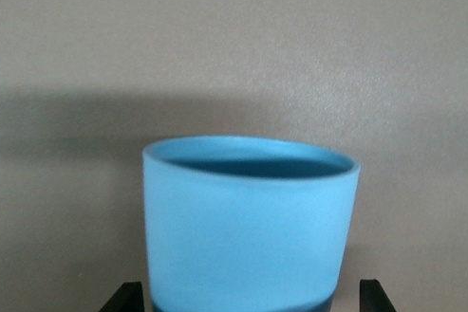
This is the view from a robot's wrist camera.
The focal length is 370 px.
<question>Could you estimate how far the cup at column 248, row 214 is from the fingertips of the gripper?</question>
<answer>7.0 centimetres</answer>
